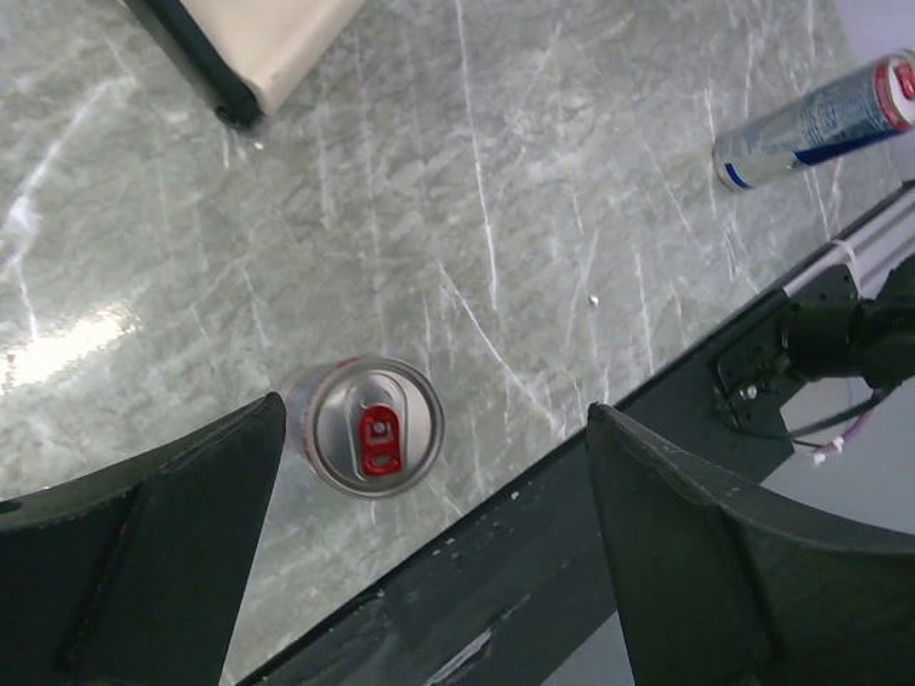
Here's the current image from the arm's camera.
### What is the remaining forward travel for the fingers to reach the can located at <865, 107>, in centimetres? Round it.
About 27 cm

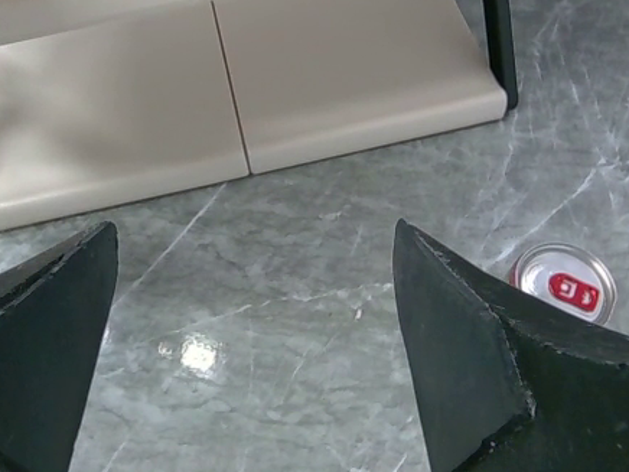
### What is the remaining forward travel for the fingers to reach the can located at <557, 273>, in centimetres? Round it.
About 7 cm

